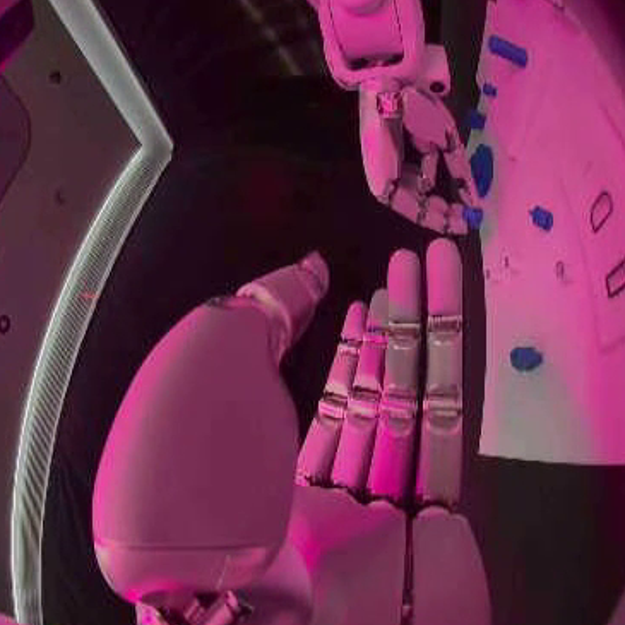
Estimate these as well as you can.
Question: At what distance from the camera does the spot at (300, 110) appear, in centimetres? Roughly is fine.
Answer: I'd say 125 centimetres.

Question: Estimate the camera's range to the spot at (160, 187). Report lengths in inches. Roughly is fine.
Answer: About 54 inches.

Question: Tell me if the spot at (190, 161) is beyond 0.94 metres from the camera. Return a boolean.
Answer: true

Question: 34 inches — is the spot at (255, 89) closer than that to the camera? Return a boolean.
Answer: false

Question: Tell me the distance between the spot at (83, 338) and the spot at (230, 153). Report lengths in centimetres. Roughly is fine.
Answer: Close to 125 centimetres.

